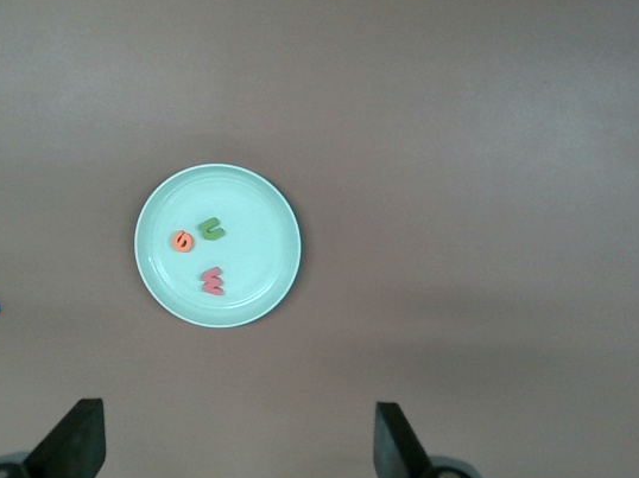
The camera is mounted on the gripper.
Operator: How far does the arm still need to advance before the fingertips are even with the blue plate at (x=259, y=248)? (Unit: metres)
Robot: 0.410 m.
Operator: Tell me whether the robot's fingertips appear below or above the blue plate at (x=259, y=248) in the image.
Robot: Below.
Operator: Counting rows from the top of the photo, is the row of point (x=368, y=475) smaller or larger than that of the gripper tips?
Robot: Larger.
